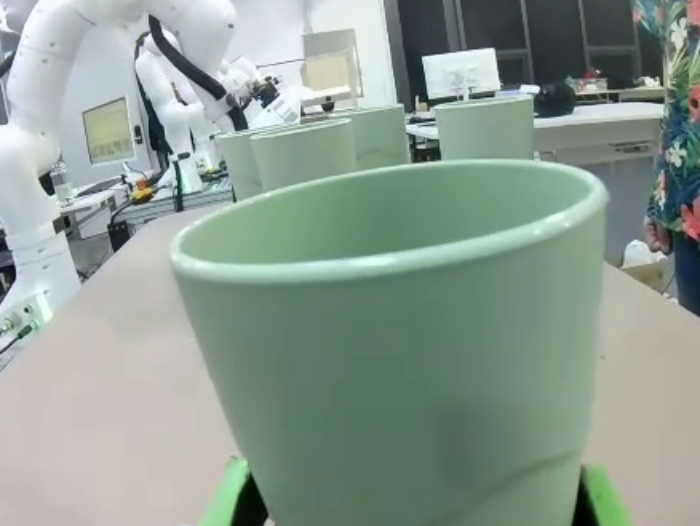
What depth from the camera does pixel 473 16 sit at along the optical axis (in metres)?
6.058

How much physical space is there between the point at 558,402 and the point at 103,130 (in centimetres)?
383.1

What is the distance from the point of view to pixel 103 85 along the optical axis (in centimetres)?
422.7

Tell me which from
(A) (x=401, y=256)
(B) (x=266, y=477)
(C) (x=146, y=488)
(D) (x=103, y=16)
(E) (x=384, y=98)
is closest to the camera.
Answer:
(A) (x=401, y=256)

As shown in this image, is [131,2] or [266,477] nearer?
[266,477]

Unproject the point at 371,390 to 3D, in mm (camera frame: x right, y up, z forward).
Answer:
(3, -16, 70)

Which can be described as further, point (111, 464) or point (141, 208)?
point (141, 208)

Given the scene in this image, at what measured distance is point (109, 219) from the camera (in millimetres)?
2606

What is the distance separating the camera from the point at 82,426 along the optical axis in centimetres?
37.2

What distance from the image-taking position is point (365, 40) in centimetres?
609.6

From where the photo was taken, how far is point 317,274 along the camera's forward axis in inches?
2.57

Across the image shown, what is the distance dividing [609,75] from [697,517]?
7.389 metres

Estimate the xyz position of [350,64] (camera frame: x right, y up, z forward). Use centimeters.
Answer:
(-0.2, 91.5, 253.7)

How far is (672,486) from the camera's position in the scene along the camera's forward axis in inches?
8.65

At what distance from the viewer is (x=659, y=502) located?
0.700ft

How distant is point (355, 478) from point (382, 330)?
0.025 m

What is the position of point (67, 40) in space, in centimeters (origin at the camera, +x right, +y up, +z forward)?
(-48.0, 38.2, 84.4)

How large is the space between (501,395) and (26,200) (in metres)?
1.019

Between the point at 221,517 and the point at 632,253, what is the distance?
2.579 m

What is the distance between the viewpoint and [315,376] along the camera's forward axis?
0.071 meters

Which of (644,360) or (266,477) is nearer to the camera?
(266,477)

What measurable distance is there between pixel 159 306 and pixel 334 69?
2.161 m

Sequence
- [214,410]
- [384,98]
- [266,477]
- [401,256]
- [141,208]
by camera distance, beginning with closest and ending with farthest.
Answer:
1. [401,256]
2. [266,477]
3. [214,410]
4. [141,208]
5. [384,98]
